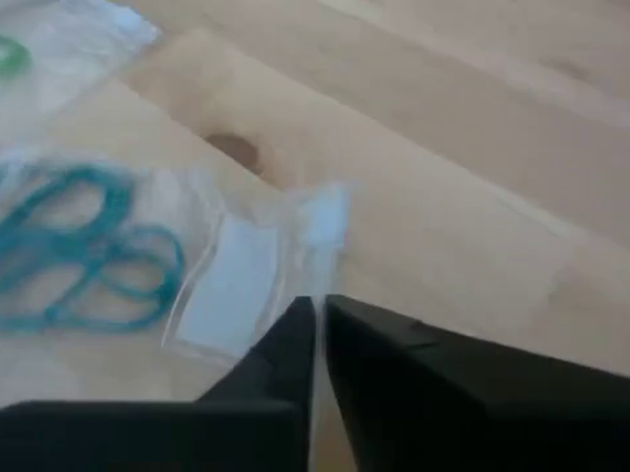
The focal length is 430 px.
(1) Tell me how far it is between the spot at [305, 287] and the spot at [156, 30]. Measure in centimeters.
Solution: 14.6 centimeters
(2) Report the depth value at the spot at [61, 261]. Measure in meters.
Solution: 0.138 meters
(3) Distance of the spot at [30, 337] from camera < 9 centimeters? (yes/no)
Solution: no
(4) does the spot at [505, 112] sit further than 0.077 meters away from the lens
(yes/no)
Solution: yes
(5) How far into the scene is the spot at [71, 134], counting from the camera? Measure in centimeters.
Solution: 16.5 centimeters
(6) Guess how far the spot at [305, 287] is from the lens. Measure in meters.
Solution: 0.127 meters
